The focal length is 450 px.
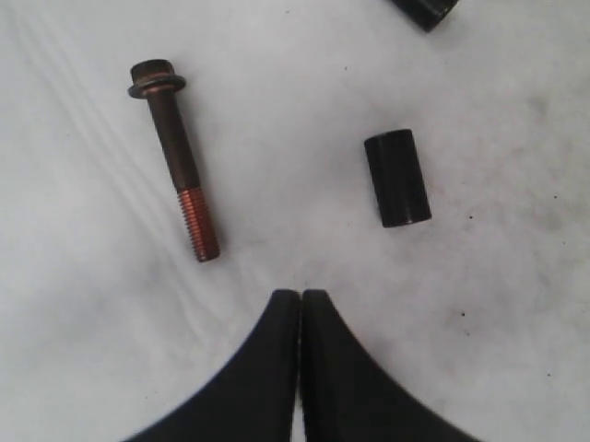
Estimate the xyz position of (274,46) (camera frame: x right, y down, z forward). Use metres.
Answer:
(-0.008, -0.060, 0.176)

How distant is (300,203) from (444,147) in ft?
0.196

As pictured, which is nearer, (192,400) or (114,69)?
(192,400)

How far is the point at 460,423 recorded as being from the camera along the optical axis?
6.80 inches

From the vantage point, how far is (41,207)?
0.559 feet

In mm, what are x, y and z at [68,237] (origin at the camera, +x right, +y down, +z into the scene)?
(-84, 13, 170)

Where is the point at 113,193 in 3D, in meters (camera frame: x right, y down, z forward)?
(-0.068, -0.003, 0.171)

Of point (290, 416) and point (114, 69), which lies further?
point (114, 69)

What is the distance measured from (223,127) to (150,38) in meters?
0.044

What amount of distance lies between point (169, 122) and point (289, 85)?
0.156ft

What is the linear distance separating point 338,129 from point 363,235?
1.65 inches

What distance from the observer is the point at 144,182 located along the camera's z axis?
172 millimetres

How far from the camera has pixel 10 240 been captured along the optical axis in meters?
0.169

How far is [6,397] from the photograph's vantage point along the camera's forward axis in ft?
0.548

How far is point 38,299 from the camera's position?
16.9 centimetres

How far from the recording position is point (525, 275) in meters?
0.176

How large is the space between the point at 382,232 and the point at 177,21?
0.113m

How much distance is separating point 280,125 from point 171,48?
51mm

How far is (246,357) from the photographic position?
8.2 cm

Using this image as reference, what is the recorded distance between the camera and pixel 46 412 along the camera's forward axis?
16.7 centimetres
